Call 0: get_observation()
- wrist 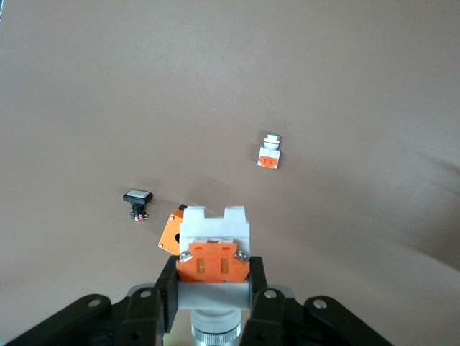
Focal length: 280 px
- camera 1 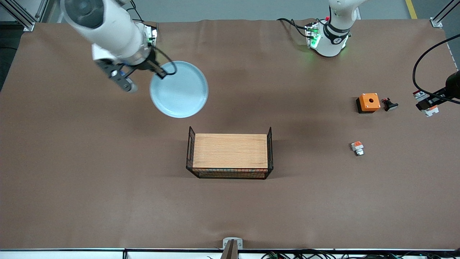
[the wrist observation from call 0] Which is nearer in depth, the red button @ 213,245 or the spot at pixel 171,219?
the red button @ 213,245
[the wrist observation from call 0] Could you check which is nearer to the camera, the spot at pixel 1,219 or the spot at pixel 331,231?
the spot at pixel 331,231
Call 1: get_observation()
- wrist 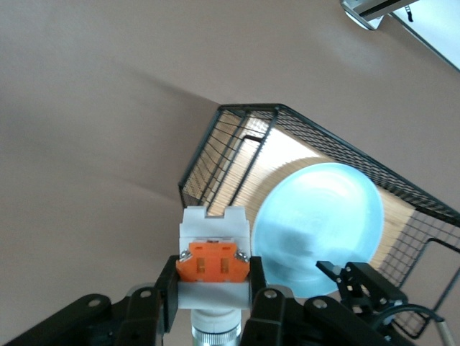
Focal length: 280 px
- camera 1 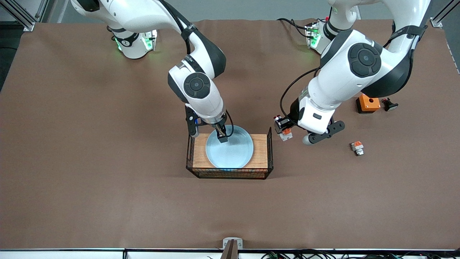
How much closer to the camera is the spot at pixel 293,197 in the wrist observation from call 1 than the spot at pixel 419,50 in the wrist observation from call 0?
12.8 centimeters
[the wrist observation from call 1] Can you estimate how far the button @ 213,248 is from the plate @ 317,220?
25.4 centimeters
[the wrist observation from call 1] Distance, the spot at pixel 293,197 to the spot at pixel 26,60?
41.4 centimeters
